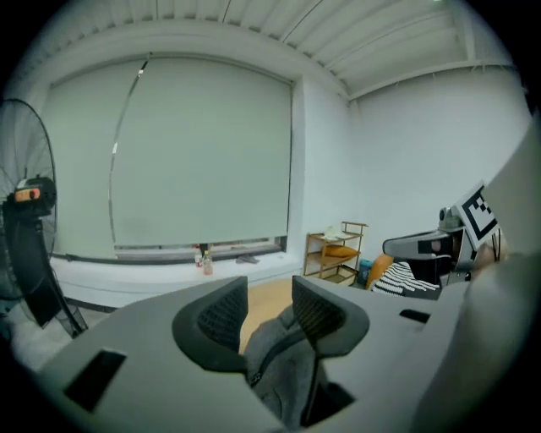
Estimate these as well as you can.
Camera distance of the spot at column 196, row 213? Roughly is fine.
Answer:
1.2 meters
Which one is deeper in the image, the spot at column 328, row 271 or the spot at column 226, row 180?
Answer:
The spot at column 328, row 271
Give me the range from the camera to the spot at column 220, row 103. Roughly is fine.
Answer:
1.1 meters
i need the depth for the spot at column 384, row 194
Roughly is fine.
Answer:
1.6 meters
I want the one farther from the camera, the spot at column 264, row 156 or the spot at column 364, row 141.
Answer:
The spot at column 364, row 141
